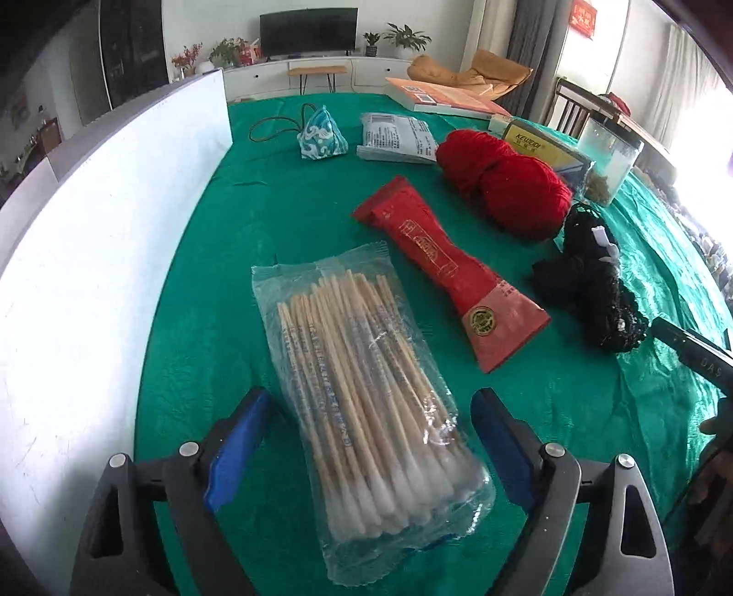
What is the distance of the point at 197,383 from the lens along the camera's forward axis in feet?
0.38

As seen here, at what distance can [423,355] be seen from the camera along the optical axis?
0.431ft

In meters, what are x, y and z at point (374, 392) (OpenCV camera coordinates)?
(0.001, 0.031, 0.111)

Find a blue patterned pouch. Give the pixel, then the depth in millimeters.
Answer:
(320, 135), 208 millimeters

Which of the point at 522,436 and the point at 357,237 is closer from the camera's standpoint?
the point at 522,436

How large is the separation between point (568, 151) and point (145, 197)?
388 mm

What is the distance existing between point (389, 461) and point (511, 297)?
0.09 metres

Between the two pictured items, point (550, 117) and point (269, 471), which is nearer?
point (269, 471)

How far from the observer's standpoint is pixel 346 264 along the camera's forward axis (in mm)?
157

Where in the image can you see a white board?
(91, 229)

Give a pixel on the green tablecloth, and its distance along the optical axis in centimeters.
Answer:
(256, 238), 17.0 centimeters

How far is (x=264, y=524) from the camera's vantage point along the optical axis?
0.280ft

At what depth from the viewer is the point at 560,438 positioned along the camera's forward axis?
11.2 centimetres

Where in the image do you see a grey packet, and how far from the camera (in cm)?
(396, 137), 23.7 cm

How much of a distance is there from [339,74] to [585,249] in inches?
107.64

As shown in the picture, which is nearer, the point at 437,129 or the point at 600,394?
the point at 600,394

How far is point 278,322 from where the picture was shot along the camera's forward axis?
5.22 inches

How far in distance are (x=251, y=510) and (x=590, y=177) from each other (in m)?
0.45

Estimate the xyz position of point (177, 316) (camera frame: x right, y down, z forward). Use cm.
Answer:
(-11.0, 0.1, 13.4)

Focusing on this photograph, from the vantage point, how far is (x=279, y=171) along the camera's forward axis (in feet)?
0.72

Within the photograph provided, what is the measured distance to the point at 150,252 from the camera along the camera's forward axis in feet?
0.42

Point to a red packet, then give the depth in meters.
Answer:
(449, 275), 0.138 meters
